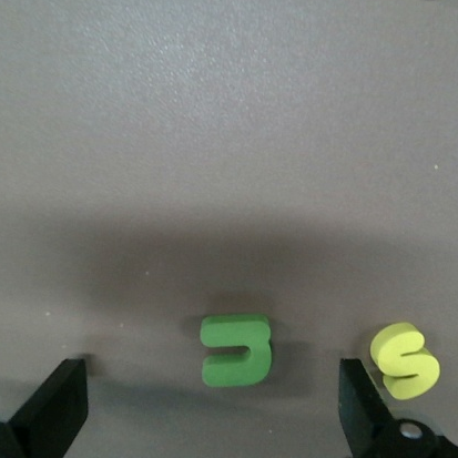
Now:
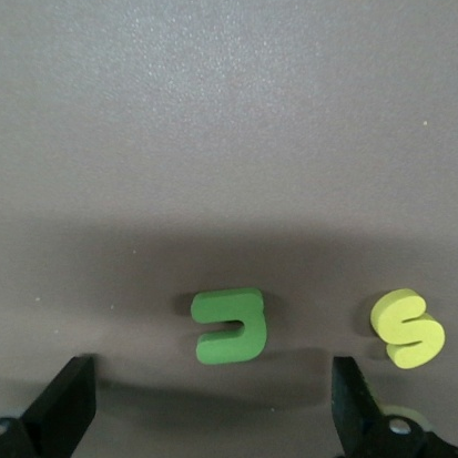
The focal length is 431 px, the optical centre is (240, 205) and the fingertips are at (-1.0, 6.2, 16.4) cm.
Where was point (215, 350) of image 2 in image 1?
[220, 374]
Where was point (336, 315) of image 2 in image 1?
[338, 343]
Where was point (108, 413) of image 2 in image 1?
[102, 410]
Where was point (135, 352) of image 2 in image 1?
[132, 353]
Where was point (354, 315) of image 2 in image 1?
[355, 344]
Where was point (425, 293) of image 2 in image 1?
[424, 328]
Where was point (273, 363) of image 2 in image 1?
[275, 387]
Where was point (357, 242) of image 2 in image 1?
[361, 258]
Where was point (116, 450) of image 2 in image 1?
[109, 450]
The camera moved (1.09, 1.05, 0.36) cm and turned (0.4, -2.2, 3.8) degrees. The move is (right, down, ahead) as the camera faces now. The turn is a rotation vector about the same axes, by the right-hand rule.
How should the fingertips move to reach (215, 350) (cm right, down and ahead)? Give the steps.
Same point in image 1: (220, 374)
Lens distortion: small
Without the rotation = (220, 374) rotated by (-0.4, 2.2, -3.8) degrees = (248, 378)
Shift in x = 248 − 215 = 33 px
Pixels from centre = 248 − 240 = 8 px
Depth = (focal length × move right − pixels from centre × move ahead) / shift = (431 × 1.09 − 8 × 0.36) / 33 = (469.79 − 2.88) / 33 = 466.91 / 33 = 14.1 cm
Right of the camera = (x − centre x) × depth / focal length = (215 − 240) × 14.1 / 431 = -0.8 cm
Down from the camera = (y − centre y) × depth / focal length = (350 − 205) × 14.1 / 431 = 4.7 cm
From the fingertips = (right, down, depth) − fingertips = (-0.8, 4.7, 14.1) − (-1.0, 6.2, 16.4) = (0.2, -1.5, -2.3) cm
Between the fingers? maybe
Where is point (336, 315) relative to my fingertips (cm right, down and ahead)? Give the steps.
Same point in image 1: (338, 343)
Lens distortion: small
Without the rotation = (338, 343) rotated by (-0.4, 2.2, -3.8) degrees = (365, 340)
Shift in x = 365 − 336 = 29 px
Pixels from centre = 365 − 240 = 125 px
Depth = (focal length × move right − pixels from centre × move ahead) / shift = (431 × 1.09 − 125 × 0.36) / 29 = (469.79 − 45) / 29 = 424.79 / 29 = 14.6 cm
Right of the camera = (x − centre x) × depth / focal length = (336 − 240) × 14.6 / 431 = 3.3 cm
Down from the camera = (y − centre y) × depth / focal length = (315 − 205) × 14.6 / 431 = 3.7 cm
From the fingertips = (right, down, depth) − fingertips = (3.3, 3.7, 14.6) − (-1.0, 6.2, 16.4) = (4.3, -2.5, -1.8) cm
Between the fingers? no
